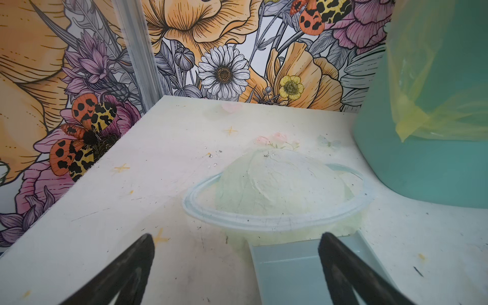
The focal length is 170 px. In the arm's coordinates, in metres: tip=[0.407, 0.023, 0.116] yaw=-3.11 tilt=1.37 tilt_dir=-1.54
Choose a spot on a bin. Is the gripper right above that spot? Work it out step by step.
Bin: pixel (435, 158)
Where the gripper would land: (233, 300)
Gap right in the image ≈ 0.231 m
Gap up in the image ≈ 0.104 m
Image right, in the arm's axes = (cos(yaw), sin(yaw)) = (cos(-3.11), sin(-3.11)) = (-1.000, -0.032)
Image up, in the arm's axes = (-sin(yaw), cos(yaw)) = (0.032, -1.000)
Move = gap right × image right + gap up × image up = 0.231 × (-1.000, -0.032) + 0.104 × (0.032, -1.000) = (-0.228, -0.111) m
Target = tip + move = (0.407, 0.023) + (-0.228, -0.111) = (0.179, -0.088) m
Distance to move = √((-0.228)² + (-0.111)²) = 0.254 m
Lined up (within 0.02 m)? 0.254 ≥ 0.02, so no
